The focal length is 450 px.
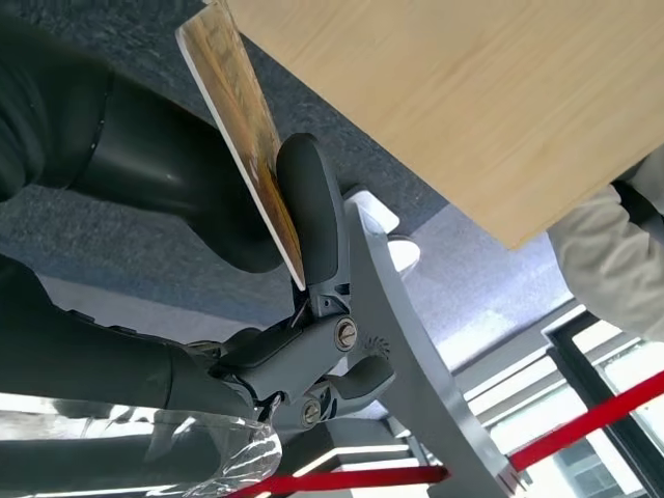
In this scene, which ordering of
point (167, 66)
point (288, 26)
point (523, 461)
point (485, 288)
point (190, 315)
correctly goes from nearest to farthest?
point (288, 26), point (167, 66), point (523, 461), point (190, 315), point (485, 288)

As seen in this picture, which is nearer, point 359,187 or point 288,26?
point 288,26

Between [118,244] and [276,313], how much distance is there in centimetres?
76.8

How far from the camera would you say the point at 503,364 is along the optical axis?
3.149m

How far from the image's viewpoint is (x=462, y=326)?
106.07 inches

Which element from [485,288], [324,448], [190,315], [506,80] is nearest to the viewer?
[506,80]

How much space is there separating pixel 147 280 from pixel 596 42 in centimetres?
147.4

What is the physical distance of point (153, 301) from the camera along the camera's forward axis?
162.2 centimetres

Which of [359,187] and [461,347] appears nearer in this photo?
[359,187]

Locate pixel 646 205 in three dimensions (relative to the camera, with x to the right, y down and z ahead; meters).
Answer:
(0.547, -0.075, 0.799)

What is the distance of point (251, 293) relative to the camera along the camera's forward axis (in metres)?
1.750

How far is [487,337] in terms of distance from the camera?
2970 mm

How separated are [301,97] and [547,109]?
0.860 meters

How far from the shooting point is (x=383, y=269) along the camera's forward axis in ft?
4.577

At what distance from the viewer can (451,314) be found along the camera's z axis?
2509mm

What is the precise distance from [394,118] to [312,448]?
122.06 inches

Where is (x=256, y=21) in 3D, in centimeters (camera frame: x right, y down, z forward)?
(-4.3, -12.8, 25.1)

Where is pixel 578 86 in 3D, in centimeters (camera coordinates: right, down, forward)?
(20.6, -13.6, 38.3)

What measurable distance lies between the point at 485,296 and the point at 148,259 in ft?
5.855

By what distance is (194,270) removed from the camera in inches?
61.09

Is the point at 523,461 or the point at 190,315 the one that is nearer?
the point at 523,461

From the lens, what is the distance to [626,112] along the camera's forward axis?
43.2 centimetres

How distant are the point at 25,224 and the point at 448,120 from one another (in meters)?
1.263
